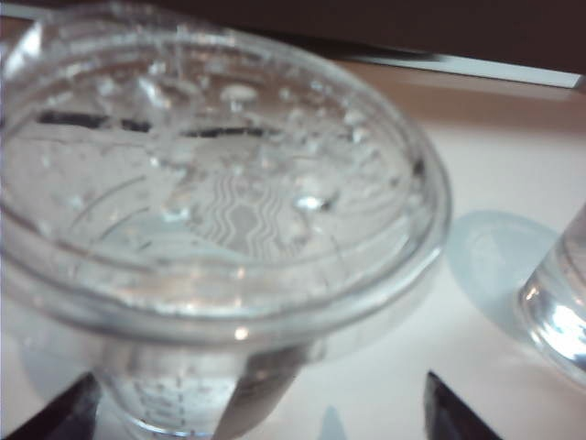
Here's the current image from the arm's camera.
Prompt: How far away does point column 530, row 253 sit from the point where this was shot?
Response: 9.7 in.

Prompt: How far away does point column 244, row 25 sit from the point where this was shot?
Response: 13.8 in.

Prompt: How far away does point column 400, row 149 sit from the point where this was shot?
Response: 11.8 in.

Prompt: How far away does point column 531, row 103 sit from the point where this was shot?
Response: 16.4 in.

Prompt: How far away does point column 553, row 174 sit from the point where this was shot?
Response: 12.6 in.

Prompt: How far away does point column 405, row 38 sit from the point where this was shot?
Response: 15.1 in.

